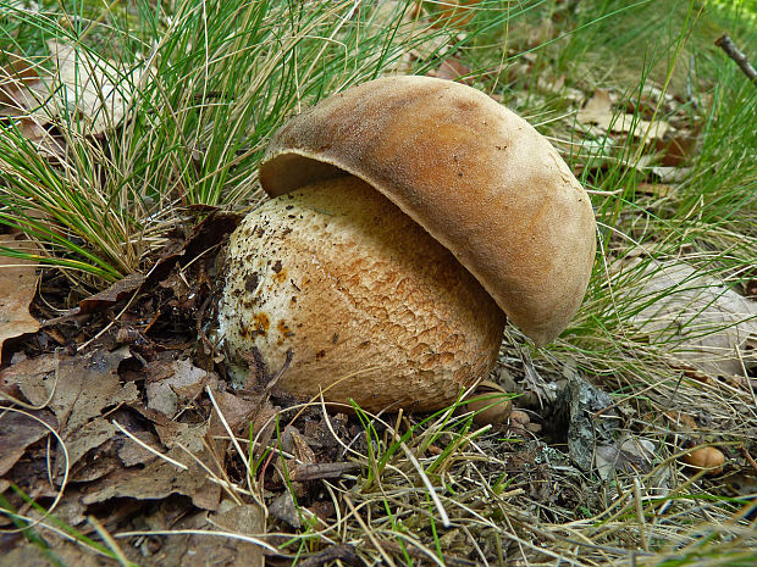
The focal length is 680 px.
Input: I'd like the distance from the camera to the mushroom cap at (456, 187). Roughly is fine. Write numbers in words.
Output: eight inches
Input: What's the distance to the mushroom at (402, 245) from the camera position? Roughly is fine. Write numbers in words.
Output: nine inches
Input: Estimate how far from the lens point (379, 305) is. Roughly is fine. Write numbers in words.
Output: nine inches
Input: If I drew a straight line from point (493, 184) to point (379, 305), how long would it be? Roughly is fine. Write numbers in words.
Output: two inches
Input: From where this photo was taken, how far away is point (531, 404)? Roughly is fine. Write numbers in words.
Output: eleven inches
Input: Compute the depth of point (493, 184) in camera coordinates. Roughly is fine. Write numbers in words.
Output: eight inches
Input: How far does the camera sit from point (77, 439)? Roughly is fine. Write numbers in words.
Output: eight inches
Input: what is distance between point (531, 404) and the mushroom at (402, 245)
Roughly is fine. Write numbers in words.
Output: four inches
